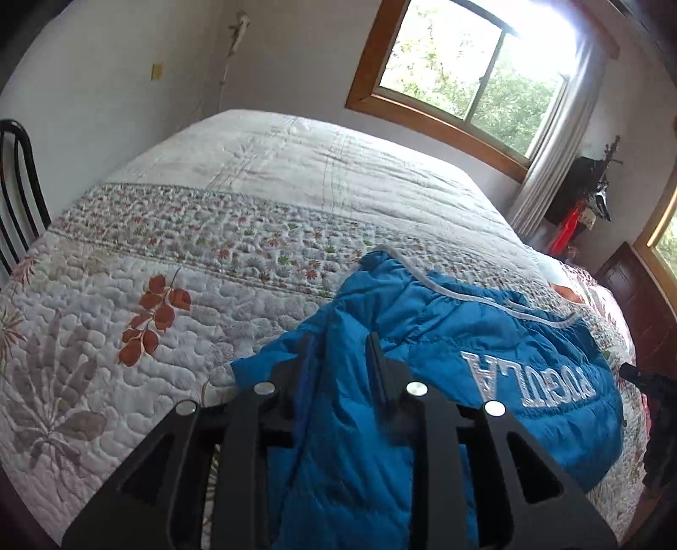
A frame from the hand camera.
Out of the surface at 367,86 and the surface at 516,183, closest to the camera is the surface at 367,86.
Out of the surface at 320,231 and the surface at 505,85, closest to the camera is the surface at 320,231.
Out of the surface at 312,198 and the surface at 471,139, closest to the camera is the surface at 312,198.
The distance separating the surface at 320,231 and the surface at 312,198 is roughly 92 millimetres.
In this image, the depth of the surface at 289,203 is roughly 374 millimetres.
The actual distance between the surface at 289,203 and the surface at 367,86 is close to 1425 millimetres.
